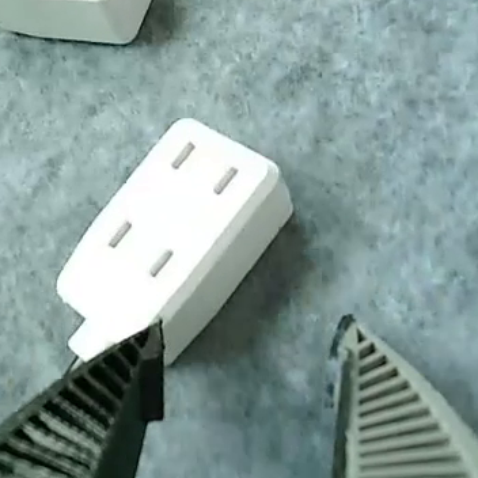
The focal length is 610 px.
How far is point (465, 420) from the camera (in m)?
0.117
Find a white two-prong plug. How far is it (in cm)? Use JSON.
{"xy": [196, 215], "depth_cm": 12.6}
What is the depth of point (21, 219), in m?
0.158
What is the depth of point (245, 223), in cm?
12.6
